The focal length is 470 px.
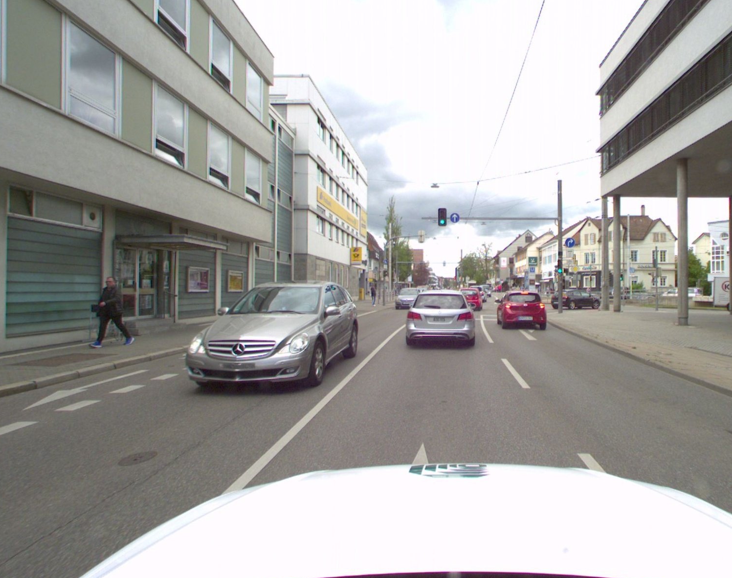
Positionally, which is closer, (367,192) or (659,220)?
(367,192)

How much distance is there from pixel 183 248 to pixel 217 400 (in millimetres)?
11253

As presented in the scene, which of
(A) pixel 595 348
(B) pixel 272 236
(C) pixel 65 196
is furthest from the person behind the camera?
(B) pixel 272 236

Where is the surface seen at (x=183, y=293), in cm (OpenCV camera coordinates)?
(-655, 15, 1904)

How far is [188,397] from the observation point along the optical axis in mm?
7221

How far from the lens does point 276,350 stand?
7507 mm

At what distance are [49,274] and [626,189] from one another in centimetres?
2506

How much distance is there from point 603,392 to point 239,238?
19336 millimetres

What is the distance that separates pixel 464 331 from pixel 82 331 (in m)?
10.2

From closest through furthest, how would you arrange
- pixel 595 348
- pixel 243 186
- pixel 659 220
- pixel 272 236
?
pixel 595 348 → pixel 243 186 → pixel 272 236 → pixel 659 220

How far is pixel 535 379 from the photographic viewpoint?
25.4 ft

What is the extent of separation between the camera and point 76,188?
12.4 meters

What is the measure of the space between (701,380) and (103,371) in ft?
35.2

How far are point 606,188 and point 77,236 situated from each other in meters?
24.5

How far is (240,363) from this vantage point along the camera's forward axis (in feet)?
23.9

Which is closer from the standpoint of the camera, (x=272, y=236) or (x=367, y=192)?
(x=272, y=236)

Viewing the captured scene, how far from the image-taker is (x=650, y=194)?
25.1 meters

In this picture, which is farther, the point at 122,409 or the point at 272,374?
the point at 272,374

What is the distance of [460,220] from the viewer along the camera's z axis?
27.1 m

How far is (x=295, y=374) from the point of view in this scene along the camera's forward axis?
24.9 ft

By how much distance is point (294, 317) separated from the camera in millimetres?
8300

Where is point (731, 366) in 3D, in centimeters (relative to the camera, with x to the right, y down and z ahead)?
(740, 156, 853)

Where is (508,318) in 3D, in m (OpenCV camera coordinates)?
(5.41, 1.10, 17.00)
